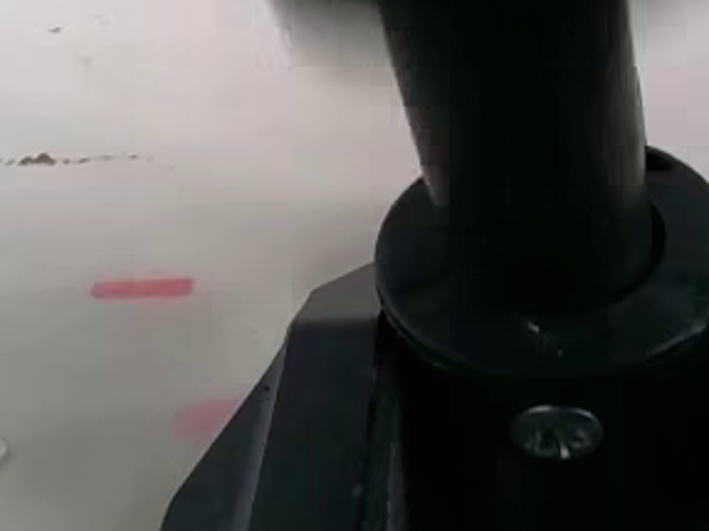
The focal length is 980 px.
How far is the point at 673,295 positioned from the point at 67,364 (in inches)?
2.66

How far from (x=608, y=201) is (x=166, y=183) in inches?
2.85

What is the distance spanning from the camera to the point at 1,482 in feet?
0.335

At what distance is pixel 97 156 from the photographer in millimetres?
131

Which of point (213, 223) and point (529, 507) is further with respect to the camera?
point (213, 223)

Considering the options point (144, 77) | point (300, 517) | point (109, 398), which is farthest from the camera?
point (144, 77)

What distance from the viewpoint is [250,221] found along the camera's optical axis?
0.120 metres

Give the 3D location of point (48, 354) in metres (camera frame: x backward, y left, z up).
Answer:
(-0.112, 0.033, -0.009)

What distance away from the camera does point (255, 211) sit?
0.398ft

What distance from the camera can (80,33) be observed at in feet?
0.490

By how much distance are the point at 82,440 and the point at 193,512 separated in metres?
0.042

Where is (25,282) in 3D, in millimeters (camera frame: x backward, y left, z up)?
(-119, 38, -2)

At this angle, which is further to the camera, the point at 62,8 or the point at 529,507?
the point at 62,8

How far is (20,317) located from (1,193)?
2.1cm

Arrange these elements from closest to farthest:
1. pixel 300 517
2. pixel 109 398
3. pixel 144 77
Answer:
pixel 300 517 < pixel 109 398 < pixel 144 77

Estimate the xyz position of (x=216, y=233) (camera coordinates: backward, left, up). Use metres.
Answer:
(-0.120, 0.016, 0.004)

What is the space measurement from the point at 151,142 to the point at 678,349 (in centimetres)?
8.3

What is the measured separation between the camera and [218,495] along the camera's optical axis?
0.218ft

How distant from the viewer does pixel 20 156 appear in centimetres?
13.3

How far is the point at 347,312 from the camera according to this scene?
78 millimetres

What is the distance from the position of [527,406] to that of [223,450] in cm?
2.1

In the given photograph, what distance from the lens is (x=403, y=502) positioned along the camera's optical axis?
7.4 centimetres
